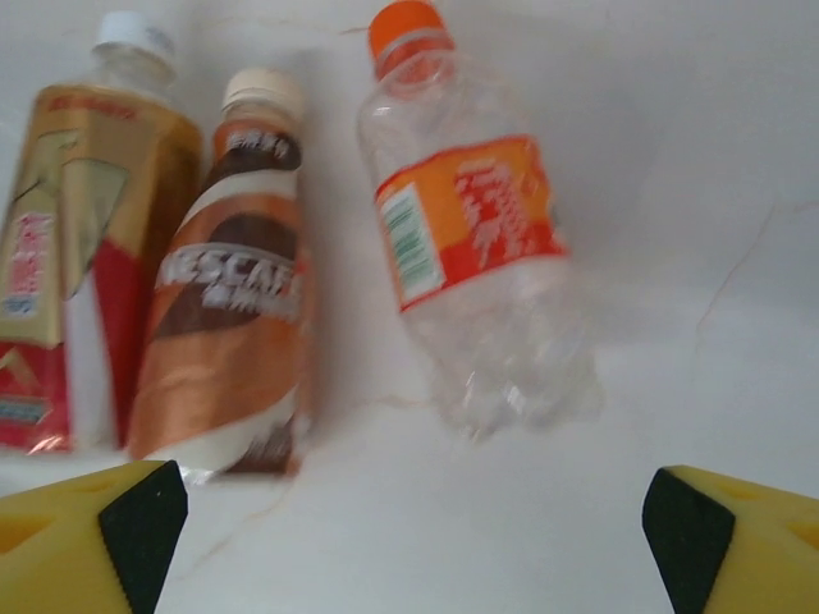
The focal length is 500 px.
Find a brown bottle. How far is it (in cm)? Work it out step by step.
Location: (243, 319)
Opposite edges: (162, 263), (314, 291)
Apparent size = sqrt((314 - 162)^2 + (291 - 263)^2) = 155 px
True size: about 5.3 cm
Distance = focal length * true size / apparent size = 500 * 5.3 / 155 = 17.1 cm
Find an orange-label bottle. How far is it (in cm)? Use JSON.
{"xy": [480, 269], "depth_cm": 14.1}
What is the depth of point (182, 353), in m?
0.157
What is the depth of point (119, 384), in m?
0.173
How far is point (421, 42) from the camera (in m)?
0.173
